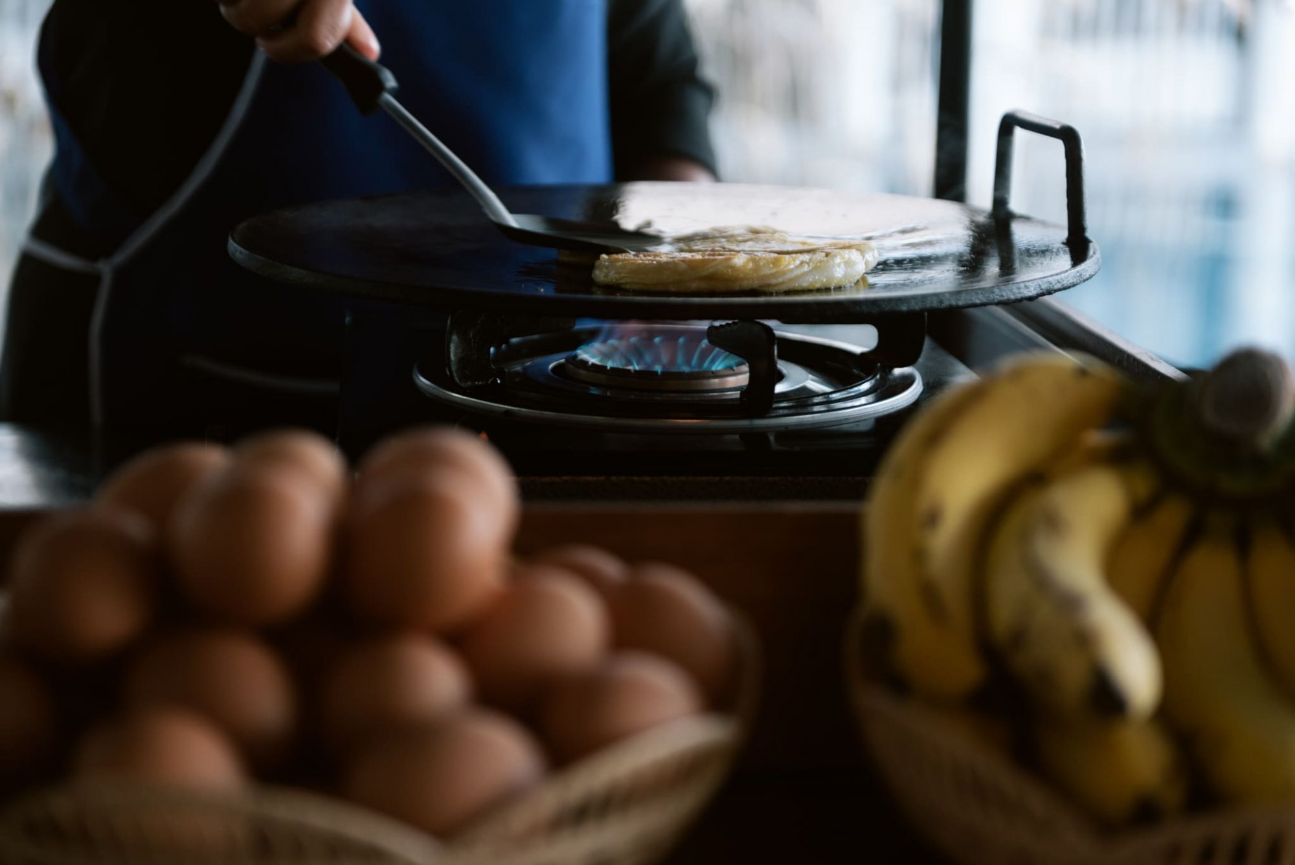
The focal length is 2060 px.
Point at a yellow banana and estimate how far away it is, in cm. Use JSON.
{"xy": [994, 469], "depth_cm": 63.8}
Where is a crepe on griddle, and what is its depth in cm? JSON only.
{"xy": [741, 262], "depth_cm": 92.8}
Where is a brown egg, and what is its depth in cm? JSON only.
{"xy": [445, 771], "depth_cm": 56.3}
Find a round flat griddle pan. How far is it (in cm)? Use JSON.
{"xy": [533, 280], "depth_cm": 94.2}
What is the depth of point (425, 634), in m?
0.595
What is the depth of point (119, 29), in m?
1.267
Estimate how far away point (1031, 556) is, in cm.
60.9
